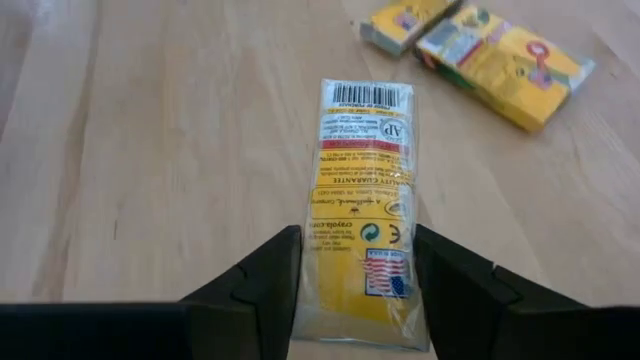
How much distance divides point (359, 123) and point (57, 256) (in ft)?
0.56

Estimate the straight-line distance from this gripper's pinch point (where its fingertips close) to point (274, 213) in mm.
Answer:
80

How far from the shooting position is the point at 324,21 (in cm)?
26.1

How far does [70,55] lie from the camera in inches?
9.27

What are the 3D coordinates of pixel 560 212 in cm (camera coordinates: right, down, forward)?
(13.7, 1.8, 18.4)

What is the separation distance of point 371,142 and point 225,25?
0.21m

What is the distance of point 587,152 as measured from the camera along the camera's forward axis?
0.670 ft

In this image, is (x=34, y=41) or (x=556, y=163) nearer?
(x=556, y=163)

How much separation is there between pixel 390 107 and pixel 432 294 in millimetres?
59

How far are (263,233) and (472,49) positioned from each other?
0.19 m

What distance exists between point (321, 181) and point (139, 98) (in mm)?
180

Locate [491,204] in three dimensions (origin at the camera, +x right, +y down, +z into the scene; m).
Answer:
(0.098, 0.014, 0.185)

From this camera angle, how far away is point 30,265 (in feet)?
0.53

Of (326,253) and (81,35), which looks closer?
(326,253)

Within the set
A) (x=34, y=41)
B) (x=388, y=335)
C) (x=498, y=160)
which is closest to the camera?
(x=388, y=335)

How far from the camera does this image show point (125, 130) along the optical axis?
0.670 ft

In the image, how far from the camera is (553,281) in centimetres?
16.4

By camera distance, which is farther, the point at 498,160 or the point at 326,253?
the point at 498,160

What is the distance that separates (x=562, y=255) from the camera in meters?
0.17

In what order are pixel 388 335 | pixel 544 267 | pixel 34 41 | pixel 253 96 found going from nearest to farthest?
pixel 388 335 < pixel 544 267 < pixel 253 96 < pixel 34 41

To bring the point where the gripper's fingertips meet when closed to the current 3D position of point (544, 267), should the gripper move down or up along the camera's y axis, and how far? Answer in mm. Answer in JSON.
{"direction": "down", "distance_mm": 27}

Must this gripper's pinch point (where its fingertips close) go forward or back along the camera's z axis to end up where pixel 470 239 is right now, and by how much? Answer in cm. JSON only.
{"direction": "forward", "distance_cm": 6.5}

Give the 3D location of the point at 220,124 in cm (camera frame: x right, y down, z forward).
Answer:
(-6.5, -3.6, 20.8)

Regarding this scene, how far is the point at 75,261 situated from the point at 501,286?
191mm

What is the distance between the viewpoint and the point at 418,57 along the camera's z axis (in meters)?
0.23

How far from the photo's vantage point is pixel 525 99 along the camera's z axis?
202 millimetres

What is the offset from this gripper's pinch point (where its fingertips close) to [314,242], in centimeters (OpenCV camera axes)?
(-1.3, -0.1, -1.7)
